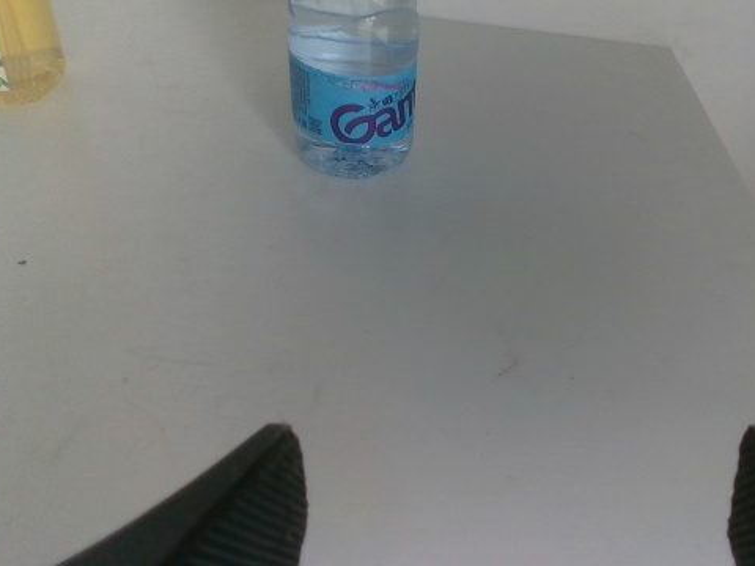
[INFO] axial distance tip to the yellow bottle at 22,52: 0.321 meters
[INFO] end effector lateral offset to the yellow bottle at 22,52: left 0.271 meters
